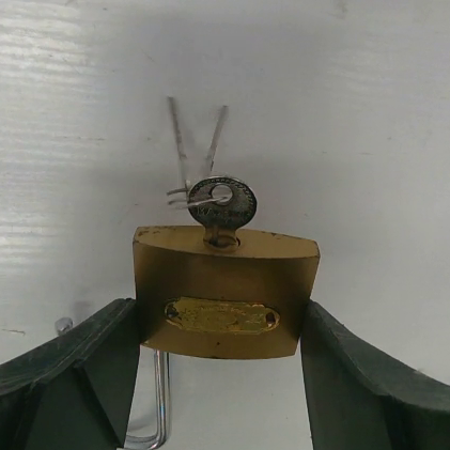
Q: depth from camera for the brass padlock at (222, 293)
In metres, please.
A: 0.129m
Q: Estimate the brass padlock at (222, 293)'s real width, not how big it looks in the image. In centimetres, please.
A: 5.7cm
